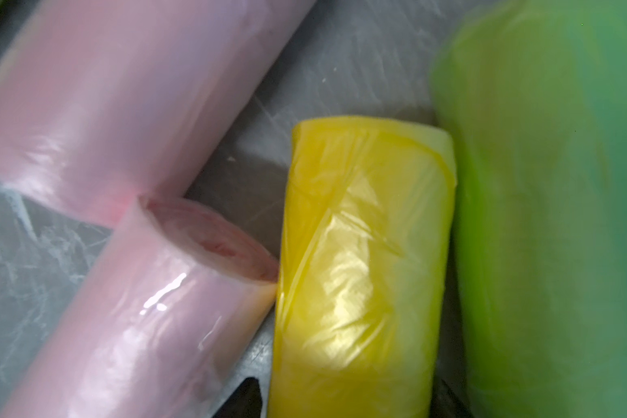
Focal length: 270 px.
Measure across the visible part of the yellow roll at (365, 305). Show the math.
Real span ≈ 4.5 cm
Endpoints: (276, 297), (441, 312)
Apparent span = √((441 − 276)² + (312 − 297)²) = 166 px
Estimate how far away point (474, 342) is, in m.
0.082
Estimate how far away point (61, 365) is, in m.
0.066
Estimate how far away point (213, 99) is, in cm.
8.1
